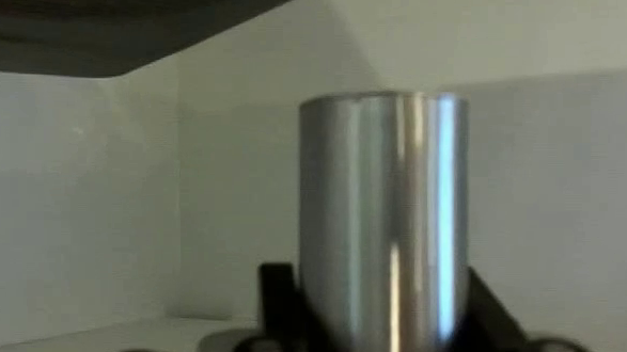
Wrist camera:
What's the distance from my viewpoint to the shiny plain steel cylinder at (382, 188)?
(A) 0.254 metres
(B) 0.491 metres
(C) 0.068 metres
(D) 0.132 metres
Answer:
D
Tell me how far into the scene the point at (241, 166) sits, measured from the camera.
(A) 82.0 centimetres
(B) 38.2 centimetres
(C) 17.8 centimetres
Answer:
A
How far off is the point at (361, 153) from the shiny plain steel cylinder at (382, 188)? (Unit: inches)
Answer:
0.3 inches
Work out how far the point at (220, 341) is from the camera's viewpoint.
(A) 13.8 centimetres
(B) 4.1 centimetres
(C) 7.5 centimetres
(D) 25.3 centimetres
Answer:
A
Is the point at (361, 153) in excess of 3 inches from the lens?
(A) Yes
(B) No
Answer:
A
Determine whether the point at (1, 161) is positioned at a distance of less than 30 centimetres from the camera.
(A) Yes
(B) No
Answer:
B
